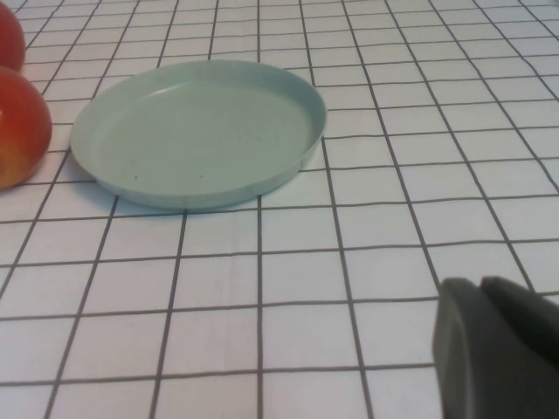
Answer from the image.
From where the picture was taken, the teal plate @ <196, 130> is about 0.43 metres away.
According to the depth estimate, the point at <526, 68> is 0.50 metres from the camera.
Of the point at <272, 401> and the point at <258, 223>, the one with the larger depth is the point at <258, 223>.
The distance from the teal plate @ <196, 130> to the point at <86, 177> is 0.09 metres.
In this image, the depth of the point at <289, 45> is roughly 0.55 metres.
